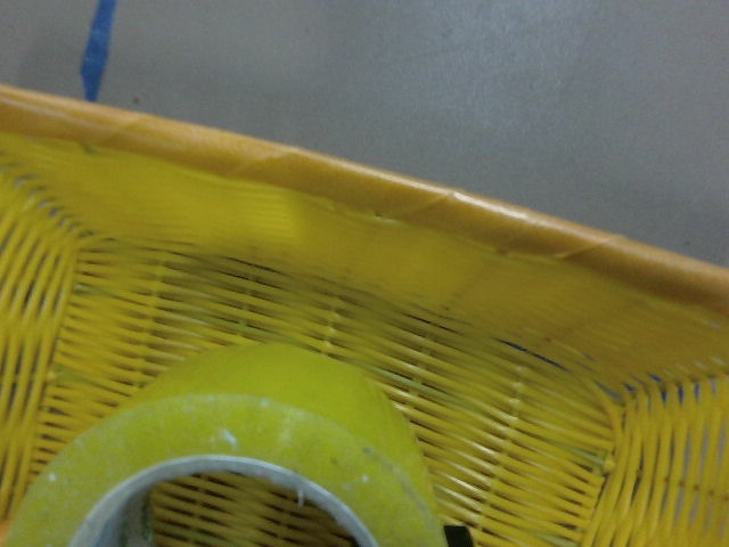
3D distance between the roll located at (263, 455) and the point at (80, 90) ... 18.1 centimeters
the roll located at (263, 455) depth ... 10.8 centimeters
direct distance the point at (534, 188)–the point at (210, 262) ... 13.0 centimeters
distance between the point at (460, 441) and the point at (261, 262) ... 10.1 centimeters
